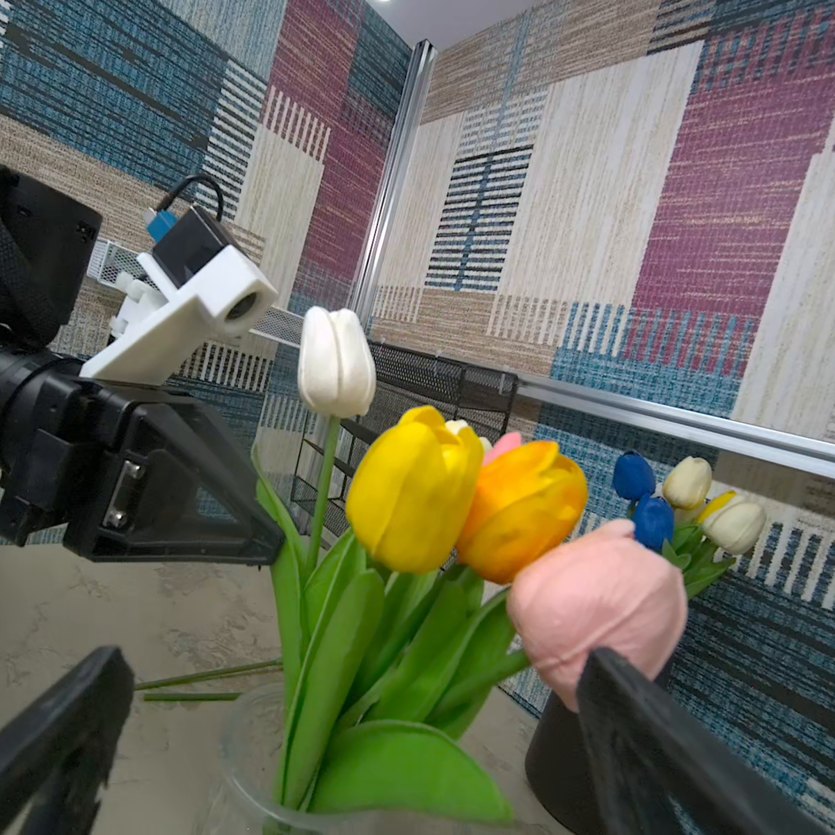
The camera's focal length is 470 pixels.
Could a small leftward step, from the camera's view, help line the gripper up with the blue tulip at pixel (633,474)?
Answer:
no
Between saying the white tulip at pixel (689,482) is on the photo's right and saying it is on the photo's left, which is the mistake, the second or the first?
Answer:
the second
